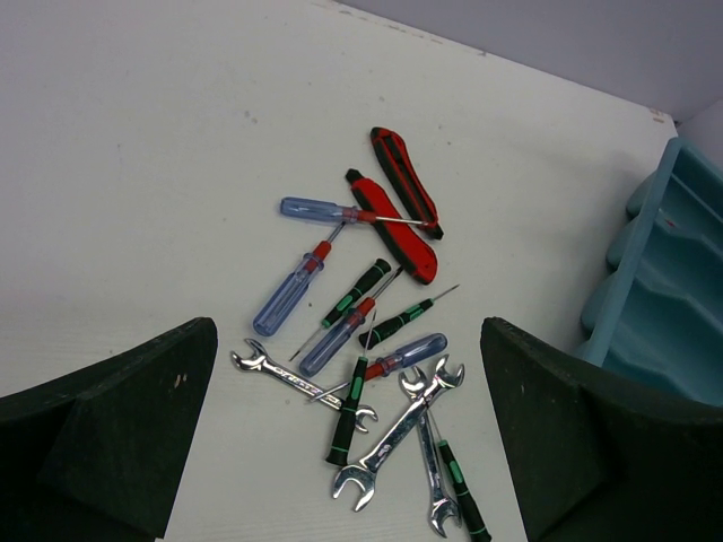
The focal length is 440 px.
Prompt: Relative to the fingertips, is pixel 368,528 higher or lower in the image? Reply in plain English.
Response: Pixel 368,528 is lower in the image.

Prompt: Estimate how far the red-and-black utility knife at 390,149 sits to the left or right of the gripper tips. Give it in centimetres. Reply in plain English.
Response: About 3.7 cm to the right.

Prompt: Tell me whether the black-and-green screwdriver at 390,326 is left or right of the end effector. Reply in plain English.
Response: Easy: right.

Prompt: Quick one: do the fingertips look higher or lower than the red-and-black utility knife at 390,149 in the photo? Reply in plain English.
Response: In the photo, the fingertips appear lower than the red-and-black utility knife at 390,149.

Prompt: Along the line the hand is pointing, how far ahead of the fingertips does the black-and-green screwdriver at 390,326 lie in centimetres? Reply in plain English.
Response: Roughly 16.3 cm.

